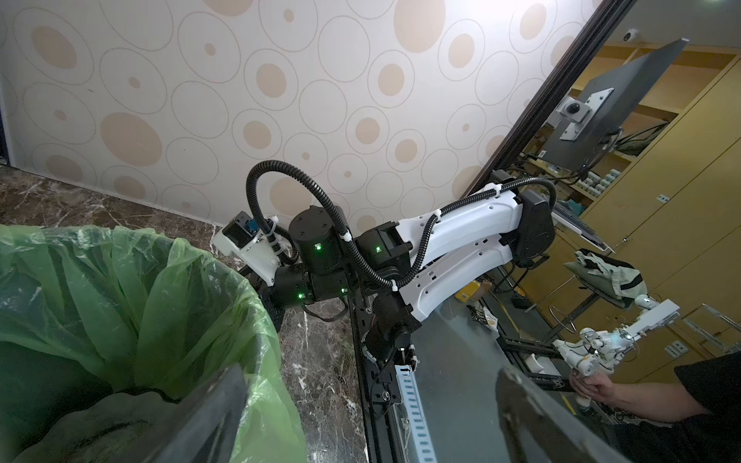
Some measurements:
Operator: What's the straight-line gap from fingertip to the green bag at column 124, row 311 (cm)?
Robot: 24
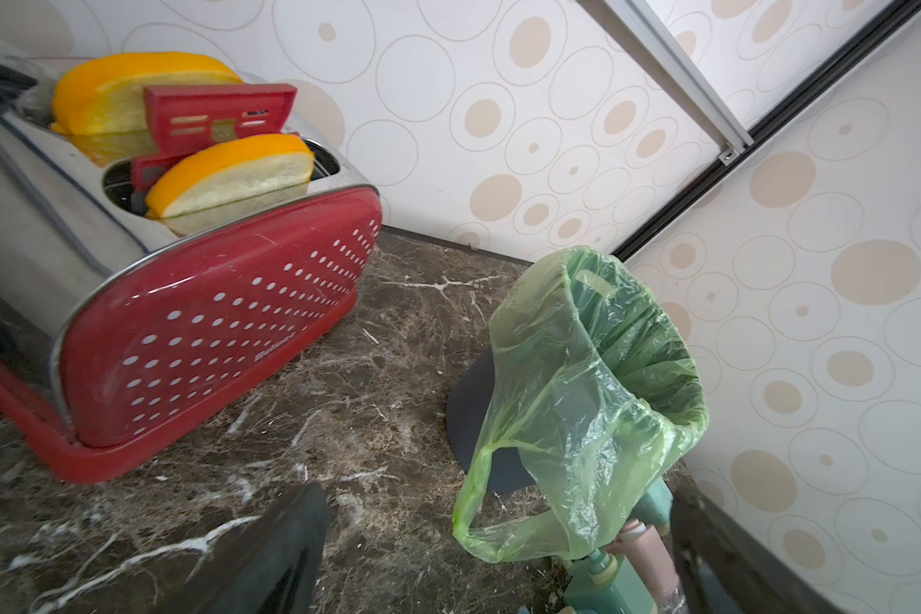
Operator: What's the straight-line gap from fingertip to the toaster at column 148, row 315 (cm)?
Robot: 21
